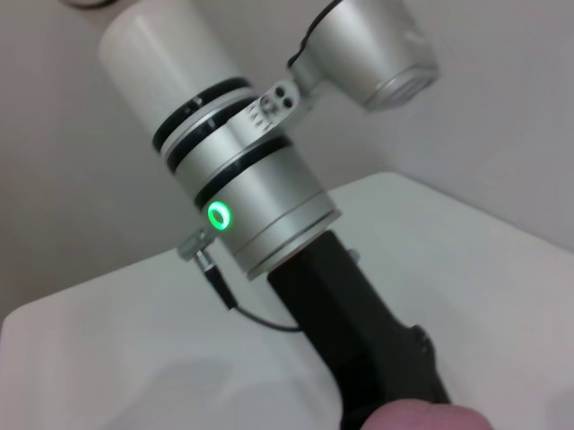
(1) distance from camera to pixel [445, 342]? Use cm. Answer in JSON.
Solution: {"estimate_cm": 50.4}
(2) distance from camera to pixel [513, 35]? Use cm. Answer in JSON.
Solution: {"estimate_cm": 53.9}
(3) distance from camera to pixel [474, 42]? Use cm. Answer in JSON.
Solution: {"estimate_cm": 58.2}
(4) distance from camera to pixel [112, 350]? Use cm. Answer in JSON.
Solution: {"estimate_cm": 61.5}
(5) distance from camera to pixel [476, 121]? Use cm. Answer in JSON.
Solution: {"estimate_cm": 62.9}
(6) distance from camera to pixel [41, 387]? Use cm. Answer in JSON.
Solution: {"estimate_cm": 58.3}
